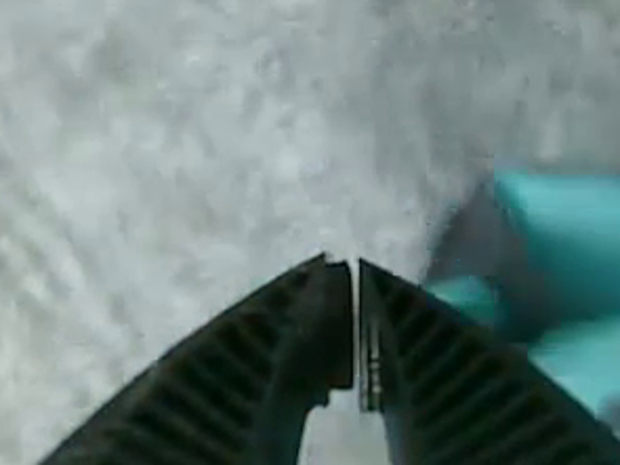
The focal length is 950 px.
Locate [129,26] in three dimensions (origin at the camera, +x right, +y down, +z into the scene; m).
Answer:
(-0.023, -0.027, 0.126)

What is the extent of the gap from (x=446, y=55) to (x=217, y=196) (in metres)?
0.04

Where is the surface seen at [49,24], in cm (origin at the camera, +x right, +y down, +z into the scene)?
(-3.4, -2.7, 12.8)

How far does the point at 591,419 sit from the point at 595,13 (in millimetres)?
49

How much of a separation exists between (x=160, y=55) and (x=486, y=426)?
0.210ft

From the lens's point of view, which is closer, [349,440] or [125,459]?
[125,459]

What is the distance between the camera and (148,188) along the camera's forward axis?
139mm

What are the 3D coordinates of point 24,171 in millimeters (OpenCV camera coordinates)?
(-40, -9, 141)

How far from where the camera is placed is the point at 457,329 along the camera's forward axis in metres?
0.11

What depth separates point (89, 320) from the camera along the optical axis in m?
0.15

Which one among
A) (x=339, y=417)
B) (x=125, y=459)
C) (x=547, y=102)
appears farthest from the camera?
(x=339, y=417)

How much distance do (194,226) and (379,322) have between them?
0.04 metres

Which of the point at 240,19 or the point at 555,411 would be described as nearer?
the point at 555,411

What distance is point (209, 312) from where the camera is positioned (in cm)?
15.0

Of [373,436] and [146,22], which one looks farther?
[373,436]

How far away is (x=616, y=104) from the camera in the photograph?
0.12 m

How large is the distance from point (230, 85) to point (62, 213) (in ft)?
0.11

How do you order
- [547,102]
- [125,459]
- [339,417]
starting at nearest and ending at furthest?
[125,459], [547,102], [339,417]

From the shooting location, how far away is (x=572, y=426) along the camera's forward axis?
9.7cm

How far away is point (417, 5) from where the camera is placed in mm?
117

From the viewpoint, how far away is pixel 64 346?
0.519 ft

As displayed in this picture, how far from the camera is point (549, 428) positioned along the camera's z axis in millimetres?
97

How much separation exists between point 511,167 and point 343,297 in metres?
0.03
